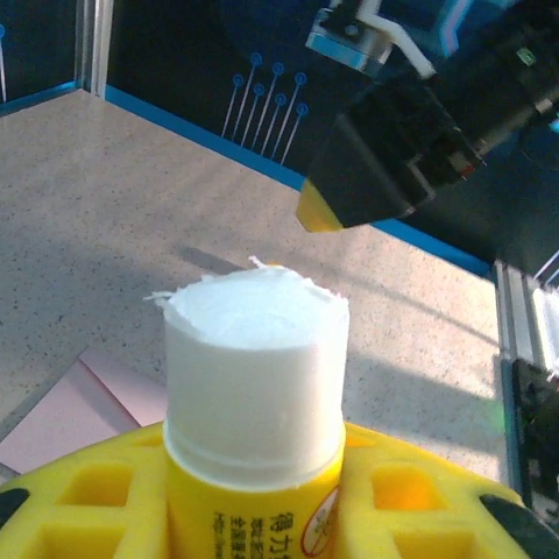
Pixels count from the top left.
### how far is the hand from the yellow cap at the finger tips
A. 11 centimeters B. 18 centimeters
B

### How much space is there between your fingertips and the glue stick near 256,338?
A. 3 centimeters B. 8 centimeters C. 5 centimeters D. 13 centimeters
C

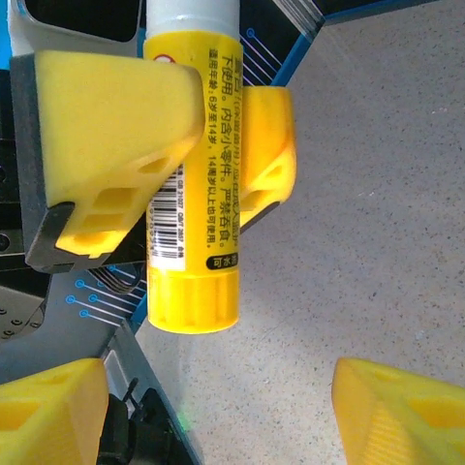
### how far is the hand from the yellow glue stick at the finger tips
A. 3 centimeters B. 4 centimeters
B

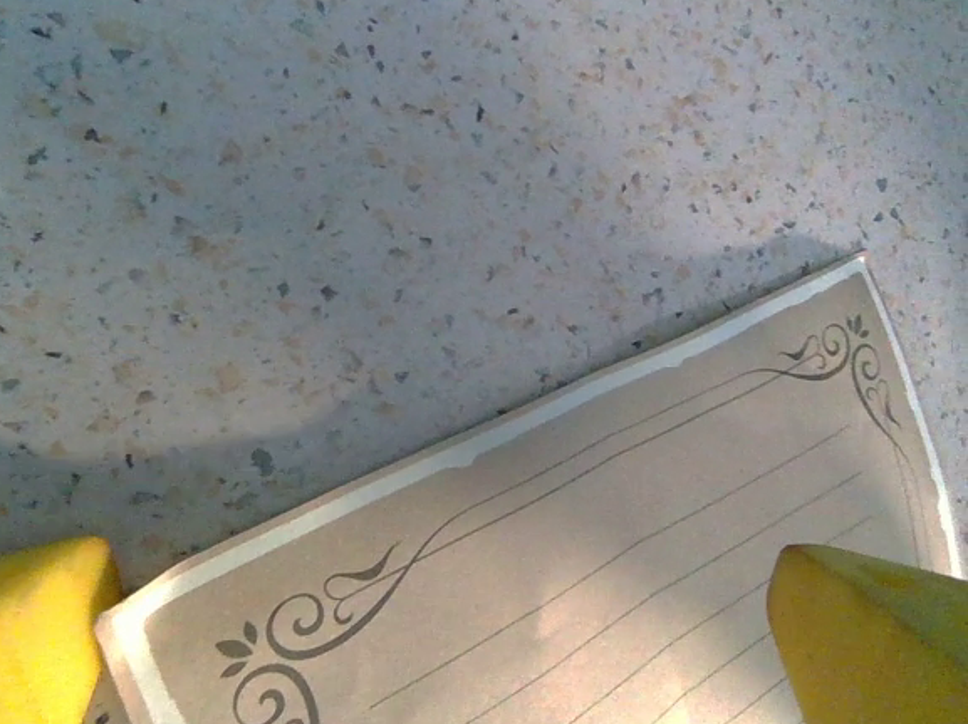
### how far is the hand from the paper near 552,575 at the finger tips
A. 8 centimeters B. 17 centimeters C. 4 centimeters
C

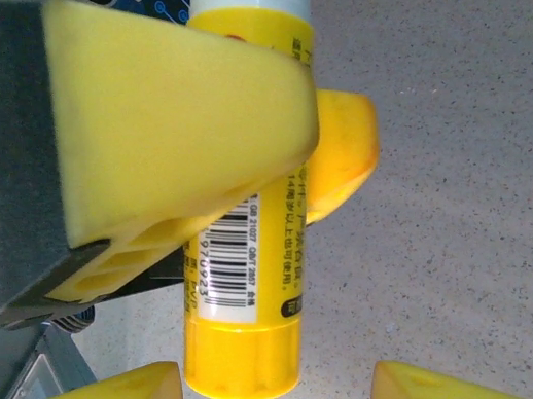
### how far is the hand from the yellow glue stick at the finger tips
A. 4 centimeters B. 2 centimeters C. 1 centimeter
A

